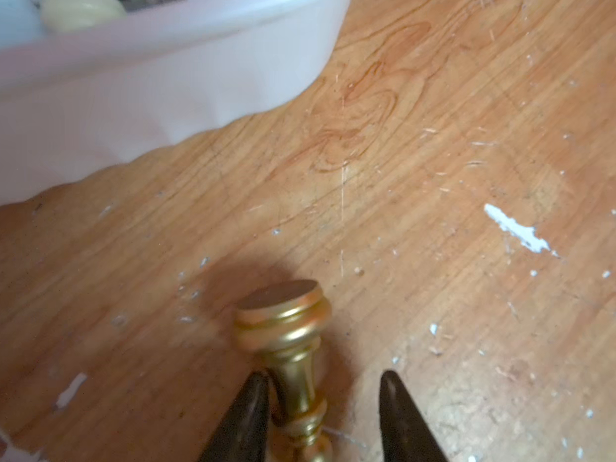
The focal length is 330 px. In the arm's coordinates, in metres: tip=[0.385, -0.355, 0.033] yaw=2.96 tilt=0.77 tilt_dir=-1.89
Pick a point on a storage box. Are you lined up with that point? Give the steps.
Storage box: at (48, 118)
Where the gripper would land if lowered straight down: (321, 386)
Offset right in the picture ≈ -0.063 m
Offset up in the picture ≈ 0.057 m
Picture right, in the arm's axes = (cos(yaw), sin(yaw)) = (cos(2.96), sin(2.96)) = (-0.984, 0.181)
Picture up, in the arm's axes = (-sin(yaw), cos(yaw)) = (-0.181, -0.984)
Move = offset right * picture right + offset up * picture up = -0.063 * (-0.984, 0.181) + 0.057 * (-0.181, -0.984) = (0.052, -0.067) m
Goal = tip + move = (0.385, -0.355) + (0.052, -0.067) = (0.437, -0.422) m
Length of the move = sqrt(0.052^2 + (-0.067)^2) = 0.085 m
Lined up (within 0.02 m)? 0.085 >= 0.02, so no
